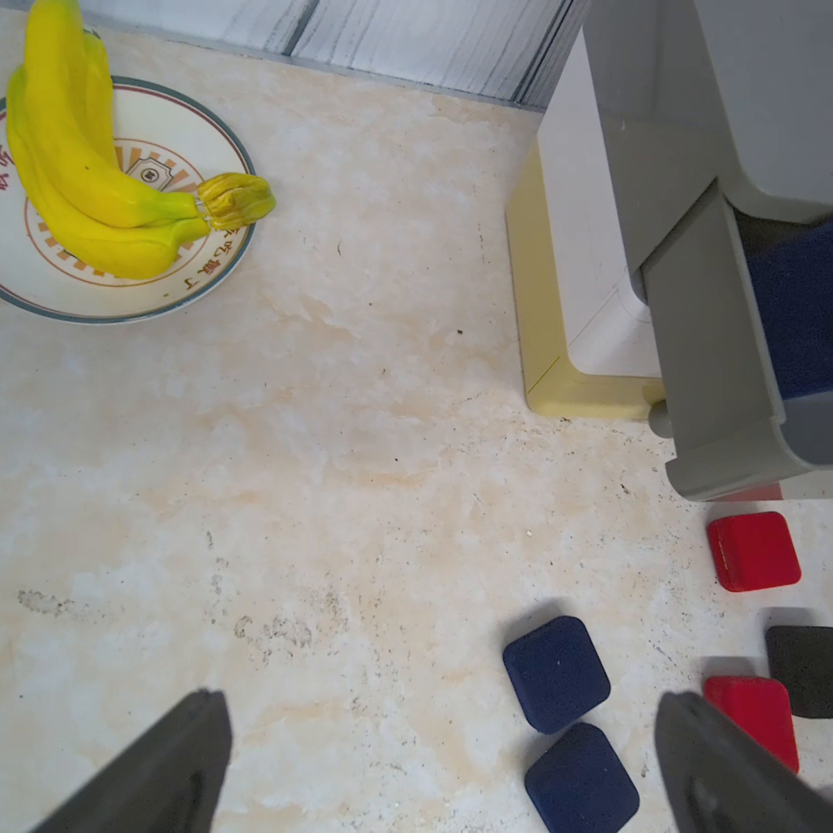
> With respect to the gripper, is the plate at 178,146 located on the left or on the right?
left
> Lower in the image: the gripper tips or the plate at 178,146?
the gripper tips
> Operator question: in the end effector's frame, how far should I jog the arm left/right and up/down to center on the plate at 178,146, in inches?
left: 7.6 in / up: 4.6 in
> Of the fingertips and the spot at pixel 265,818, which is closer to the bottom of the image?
the spot at pixel 265,818
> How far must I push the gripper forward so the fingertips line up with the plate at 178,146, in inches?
around 14.1 in
